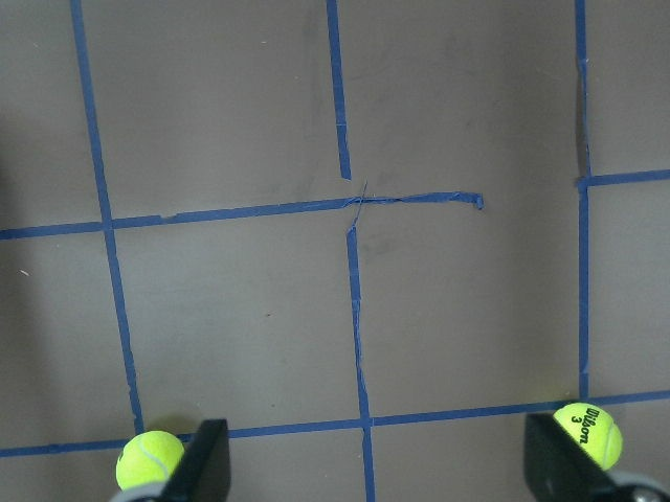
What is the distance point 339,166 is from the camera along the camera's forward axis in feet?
1.590

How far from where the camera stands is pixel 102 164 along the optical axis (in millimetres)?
482

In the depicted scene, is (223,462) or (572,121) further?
(572,121)

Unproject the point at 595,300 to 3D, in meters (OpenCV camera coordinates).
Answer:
(0.271, 0.050, 0.509)

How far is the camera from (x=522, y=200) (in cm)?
49.2

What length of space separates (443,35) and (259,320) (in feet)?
1.107

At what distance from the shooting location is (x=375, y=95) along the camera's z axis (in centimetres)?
47.4

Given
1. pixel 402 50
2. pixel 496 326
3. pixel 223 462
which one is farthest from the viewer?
pixel 496 326

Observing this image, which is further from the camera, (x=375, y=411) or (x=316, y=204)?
(x=375, y=411)

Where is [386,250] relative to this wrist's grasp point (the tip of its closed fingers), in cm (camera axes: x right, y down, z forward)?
(4.0, -6.0, 33.8)

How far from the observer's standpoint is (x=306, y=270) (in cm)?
50.1

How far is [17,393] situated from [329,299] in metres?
0.351

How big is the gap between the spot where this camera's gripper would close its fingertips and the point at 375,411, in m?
0.385

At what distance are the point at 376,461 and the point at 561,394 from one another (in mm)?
215

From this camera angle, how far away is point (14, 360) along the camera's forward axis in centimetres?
51.3

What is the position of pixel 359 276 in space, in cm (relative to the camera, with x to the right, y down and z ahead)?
(2.4, 2.5, 50.3)

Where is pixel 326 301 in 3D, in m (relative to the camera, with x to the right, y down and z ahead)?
(-0.011, 0.051, 0.507)

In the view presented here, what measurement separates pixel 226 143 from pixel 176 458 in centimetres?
31.7

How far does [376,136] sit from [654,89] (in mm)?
277

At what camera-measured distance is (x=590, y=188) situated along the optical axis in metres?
0.490

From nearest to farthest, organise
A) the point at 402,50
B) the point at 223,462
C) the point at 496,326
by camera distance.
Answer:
the point at 223,462, the point at 402,50, the point at 496,326

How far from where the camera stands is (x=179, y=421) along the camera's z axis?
0.526 m

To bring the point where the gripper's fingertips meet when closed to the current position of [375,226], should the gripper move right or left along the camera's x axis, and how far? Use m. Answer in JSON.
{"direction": "right", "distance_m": 0.027}

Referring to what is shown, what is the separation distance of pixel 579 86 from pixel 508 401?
33.2 centimetres

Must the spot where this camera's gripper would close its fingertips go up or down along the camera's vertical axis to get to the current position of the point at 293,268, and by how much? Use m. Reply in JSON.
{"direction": "up", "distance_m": 0.042}

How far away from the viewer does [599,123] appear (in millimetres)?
480
